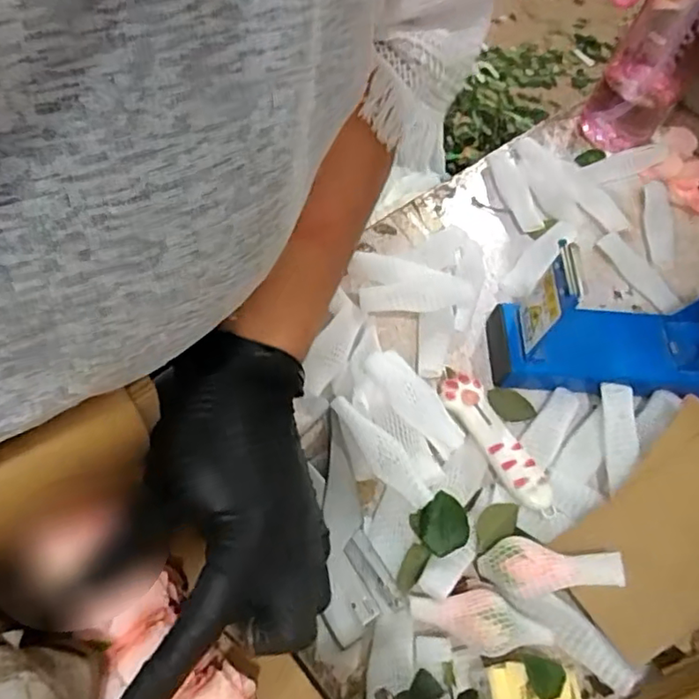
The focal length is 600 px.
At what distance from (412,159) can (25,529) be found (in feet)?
0.841

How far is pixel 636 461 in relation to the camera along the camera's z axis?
1.420 ft

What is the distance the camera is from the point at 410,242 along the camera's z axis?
531 millimetres

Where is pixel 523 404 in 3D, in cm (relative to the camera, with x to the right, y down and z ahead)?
(13.0, 4.0, 46.8)

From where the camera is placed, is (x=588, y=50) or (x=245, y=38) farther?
(x=588, y=50)

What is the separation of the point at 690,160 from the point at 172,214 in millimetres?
622

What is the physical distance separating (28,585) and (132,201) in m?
0.179

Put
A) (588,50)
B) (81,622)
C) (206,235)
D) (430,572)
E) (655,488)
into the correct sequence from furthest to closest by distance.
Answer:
(588,50)
(655,488)
(430,572)
(81,622)
(206,235)

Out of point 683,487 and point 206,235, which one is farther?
point 683,487

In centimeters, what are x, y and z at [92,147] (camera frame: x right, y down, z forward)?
(-5.9, -4.6, 13.1)

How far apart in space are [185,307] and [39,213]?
52 mm

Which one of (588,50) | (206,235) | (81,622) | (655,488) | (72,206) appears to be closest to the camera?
(72,206)

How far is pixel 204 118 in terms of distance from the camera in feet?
0.486

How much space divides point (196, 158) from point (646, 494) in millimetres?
388

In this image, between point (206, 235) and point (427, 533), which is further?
point (427, 533)

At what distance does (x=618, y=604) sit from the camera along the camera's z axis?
39.3cm

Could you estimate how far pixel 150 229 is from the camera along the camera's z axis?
14.9 centimetres

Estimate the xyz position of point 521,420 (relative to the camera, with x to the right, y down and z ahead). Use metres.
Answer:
(0.128, 0.052, 0.468)

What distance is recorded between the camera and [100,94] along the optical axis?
12.8 centimetres

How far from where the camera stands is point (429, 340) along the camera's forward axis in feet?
1.511

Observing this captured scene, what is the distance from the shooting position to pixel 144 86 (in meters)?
0.134

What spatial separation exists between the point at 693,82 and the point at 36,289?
2.067ft

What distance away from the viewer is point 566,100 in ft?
7.129
